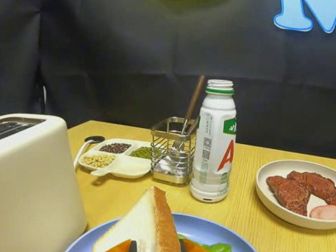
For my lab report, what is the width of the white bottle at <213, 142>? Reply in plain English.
Close to 5 cm.
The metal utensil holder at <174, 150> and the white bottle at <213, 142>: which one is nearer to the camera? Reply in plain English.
The white bottle, by the look of it.
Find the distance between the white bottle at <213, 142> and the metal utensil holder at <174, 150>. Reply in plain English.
About 10 cm apart.
